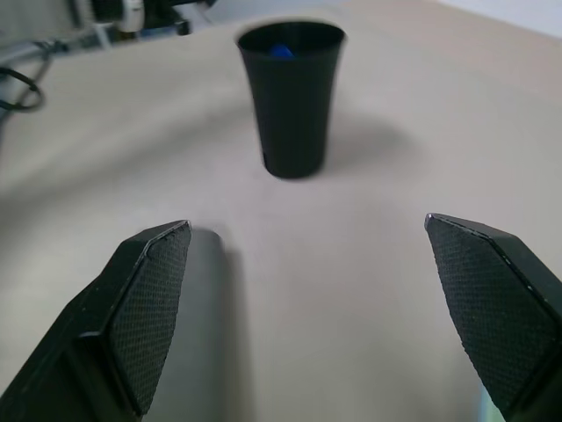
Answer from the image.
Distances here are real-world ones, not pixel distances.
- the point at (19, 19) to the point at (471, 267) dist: 12.0 inches.
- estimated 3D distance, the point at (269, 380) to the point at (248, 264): 3.2 inches.
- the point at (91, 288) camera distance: 2.5 inches.
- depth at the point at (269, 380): 7.6 inches.
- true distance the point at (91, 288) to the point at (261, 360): 6.2 inches.
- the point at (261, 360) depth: 7.9 inches.
